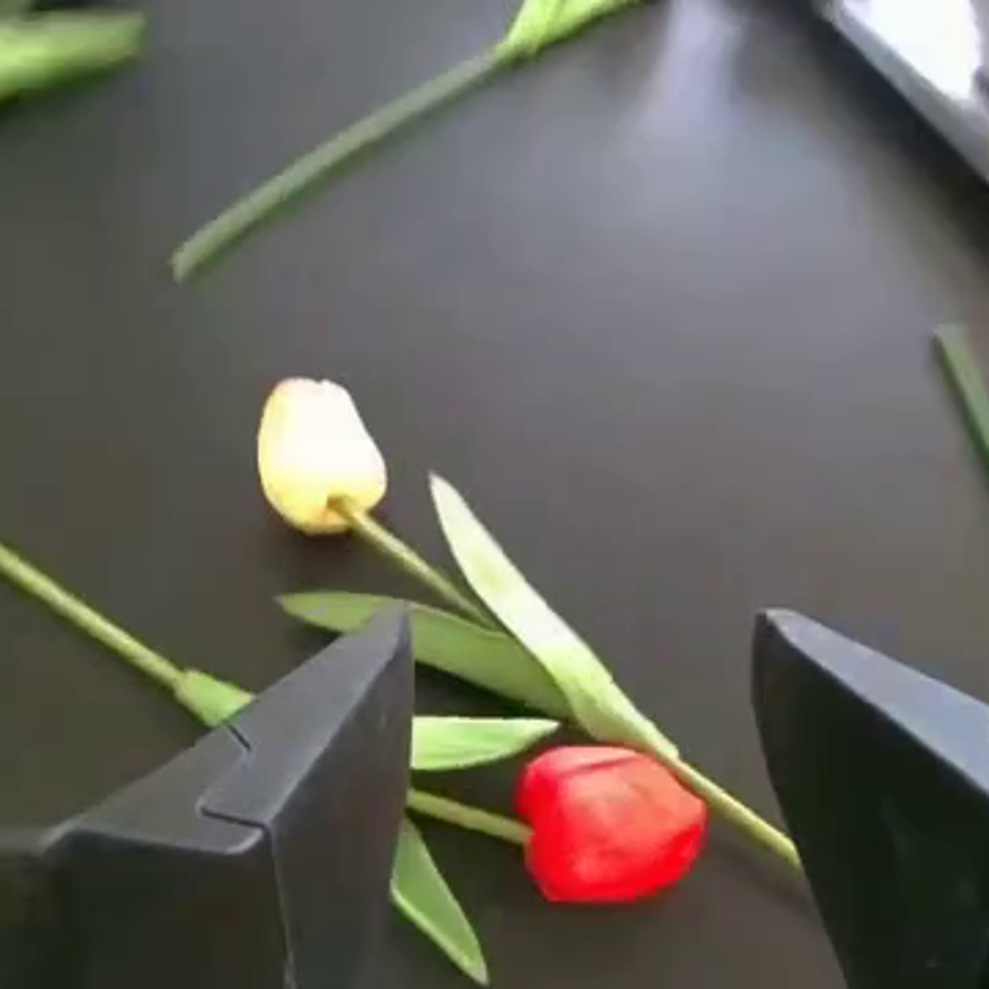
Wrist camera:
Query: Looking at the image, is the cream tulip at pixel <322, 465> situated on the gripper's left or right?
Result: For the cream tulip at pixel <322, 465>, it's left.
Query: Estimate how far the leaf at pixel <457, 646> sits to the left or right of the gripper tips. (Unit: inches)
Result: Something like 1.1 in left.
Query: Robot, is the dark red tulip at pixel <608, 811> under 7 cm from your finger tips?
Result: no
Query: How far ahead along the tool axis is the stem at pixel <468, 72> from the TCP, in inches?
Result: 13.9 in forward.
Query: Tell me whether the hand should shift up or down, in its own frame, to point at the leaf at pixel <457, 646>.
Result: To aim directly at the leaf at pixel <457, 646>, the end effector must shift, in its own frame, down.
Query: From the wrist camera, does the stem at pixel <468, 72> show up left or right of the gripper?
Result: Confirmed: left.
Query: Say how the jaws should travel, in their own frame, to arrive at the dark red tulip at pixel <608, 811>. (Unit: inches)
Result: Move the gripper 0.4 in right, 3.4 in down and 2.9 in forward.
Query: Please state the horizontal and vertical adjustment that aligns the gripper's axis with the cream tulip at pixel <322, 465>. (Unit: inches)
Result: Aligning the claw with the cream tulip at pixel <322, 465> in the gripper's frame takes 2.7 in left and 1.0 in down.
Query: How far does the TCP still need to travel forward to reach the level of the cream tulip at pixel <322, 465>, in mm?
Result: Estimated 149 mm.
